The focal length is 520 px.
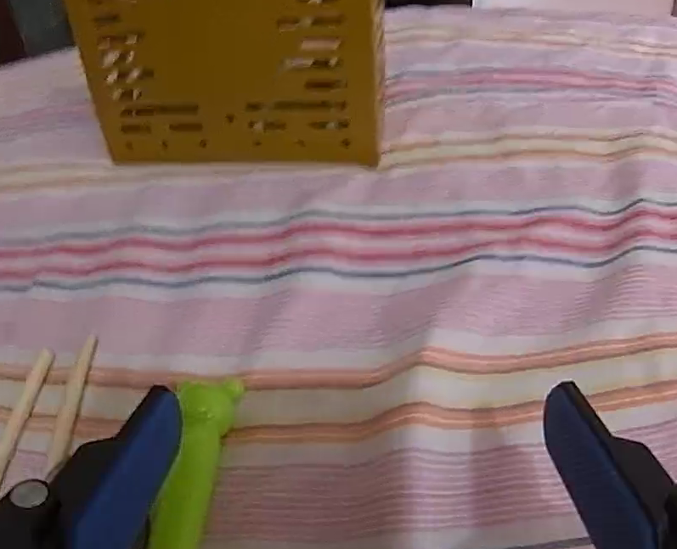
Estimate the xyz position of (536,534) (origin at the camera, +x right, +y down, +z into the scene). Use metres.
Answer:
(0.053, 0.071, 0.122)

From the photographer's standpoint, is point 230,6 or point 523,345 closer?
point 523,345

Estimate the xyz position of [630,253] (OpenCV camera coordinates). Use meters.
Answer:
(0.118, -0.007, 0.188)

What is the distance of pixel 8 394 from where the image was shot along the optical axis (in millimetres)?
164

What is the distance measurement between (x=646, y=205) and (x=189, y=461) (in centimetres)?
21.0

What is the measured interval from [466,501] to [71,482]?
0.329 ft

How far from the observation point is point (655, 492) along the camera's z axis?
0.07 metres

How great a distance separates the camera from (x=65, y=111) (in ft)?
1.05

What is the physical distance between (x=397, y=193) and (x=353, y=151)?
0.123ft

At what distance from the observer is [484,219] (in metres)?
0.21

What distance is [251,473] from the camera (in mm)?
144

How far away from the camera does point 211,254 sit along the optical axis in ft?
0.68

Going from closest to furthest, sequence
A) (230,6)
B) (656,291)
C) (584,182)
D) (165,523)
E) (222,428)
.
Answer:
(165,523) < (222,428) < (656,291) < (230,6) < (584,182)

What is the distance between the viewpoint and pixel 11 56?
1.43 meters

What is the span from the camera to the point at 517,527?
0.408 feet

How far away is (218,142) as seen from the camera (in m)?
0.26

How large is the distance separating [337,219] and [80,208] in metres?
0.13

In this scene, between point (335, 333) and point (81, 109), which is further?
point (81, 109)

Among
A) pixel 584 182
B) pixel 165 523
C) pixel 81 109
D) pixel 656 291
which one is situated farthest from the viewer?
pixel 81 109

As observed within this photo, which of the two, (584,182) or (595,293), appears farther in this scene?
(584,182)

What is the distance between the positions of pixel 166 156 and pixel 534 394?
0.705ft

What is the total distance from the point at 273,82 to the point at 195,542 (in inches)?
7.53

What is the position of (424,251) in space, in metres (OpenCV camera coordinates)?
(0.033, -0.009, 0.201)
